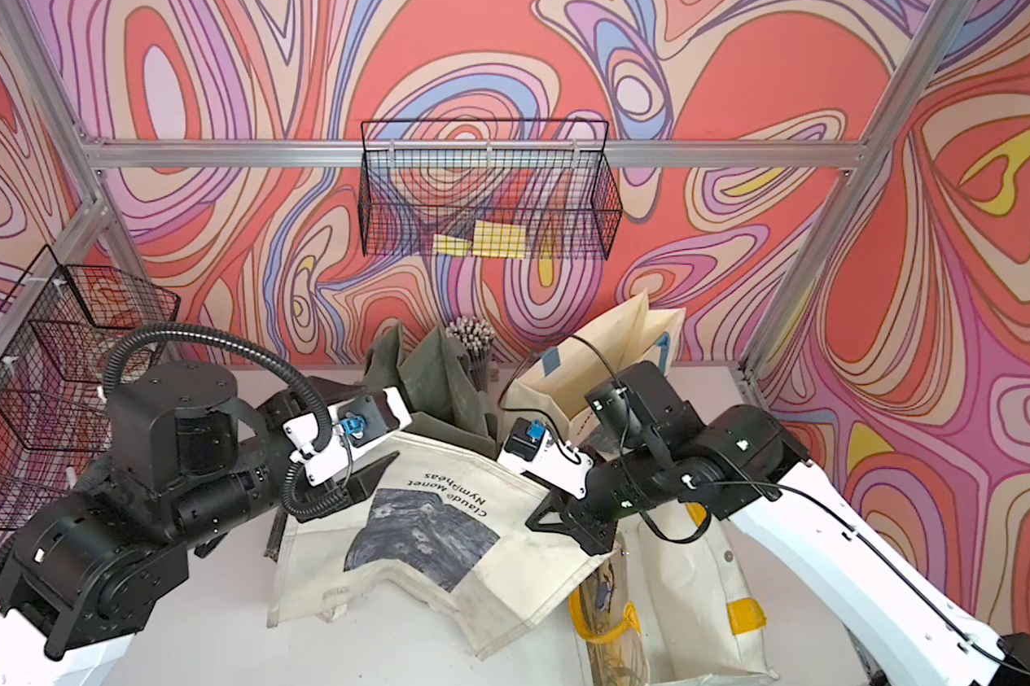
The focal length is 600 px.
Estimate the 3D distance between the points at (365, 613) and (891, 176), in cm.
103.0
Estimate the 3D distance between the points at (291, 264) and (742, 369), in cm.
94.4
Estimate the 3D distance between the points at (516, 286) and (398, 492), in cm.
60.7
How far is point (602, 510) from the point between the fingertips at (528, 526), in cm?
11.7
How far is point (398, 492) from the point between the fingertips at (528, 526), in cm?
15.2
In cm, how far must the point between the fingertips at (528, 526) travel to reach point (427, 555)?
16.5
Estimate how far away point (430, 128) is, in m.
0.915
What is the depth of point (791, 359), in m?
1.142
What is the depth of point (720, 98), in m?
0.872
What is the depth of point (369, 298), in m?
1.144
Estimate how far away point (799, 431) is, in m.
1.127
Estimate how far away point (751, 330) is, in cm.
121.2
